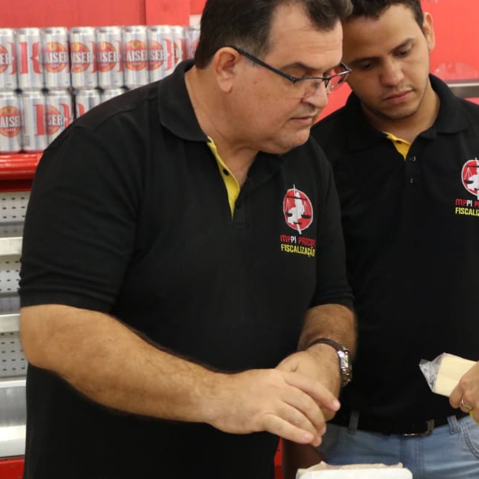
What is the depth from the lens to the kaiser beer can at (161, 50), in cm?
372.1
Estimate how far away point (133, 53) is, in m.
3.689
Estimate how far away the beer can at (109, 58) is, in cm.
368.0
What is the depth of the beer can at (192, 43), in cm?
383.4
